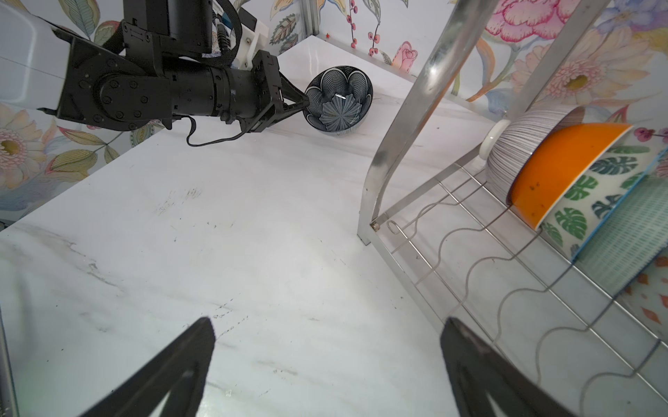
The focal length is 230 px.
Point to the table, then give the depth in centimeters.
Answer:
[253, 216], 34.7 centimeters

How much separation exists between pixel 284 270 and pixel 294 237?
0.145ft

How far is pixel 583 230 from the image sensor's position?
0.21 meters

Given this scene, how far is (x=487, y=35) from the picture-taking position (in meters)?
0.38

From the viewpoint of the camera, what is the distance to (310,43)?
571 millimetres

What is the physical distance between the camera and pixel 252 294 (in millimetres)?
292

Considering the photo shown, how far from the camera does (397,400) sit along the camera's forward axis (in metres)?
0.23

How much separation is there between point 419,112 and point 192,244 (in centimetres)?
32.7

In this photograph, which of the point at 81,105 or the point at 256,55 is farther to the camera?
the point at 256,55

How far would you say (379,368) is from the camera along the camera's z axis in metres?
0.24

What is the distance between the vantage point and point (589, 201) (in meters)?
0.20

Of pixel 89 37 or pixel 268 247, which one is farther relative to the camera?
pixel 89 37

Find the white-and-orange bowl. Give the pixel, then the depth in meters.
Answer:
[564, 173], 0.212 meters

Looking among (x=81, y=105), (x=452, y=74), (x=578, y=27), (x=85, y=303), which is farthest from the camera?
(x=85, y=303)

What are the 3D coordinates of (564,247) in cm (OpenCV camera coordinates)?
(23.7, 4.6, 23.0)

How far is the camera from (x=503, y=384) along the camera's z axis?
63 mm

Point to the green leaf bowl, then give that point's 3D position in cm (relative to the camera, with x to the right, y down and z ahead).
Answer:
(592, 191), at (23.3, -0.5, 20.2)

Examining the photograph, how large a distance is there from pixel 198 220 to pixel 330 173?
212 millimetres

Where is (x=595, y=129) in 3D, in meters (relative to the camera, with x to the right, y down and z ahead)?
(0.244, -0.057, 0.210)

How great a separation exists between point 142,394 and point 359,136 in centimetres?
39.5
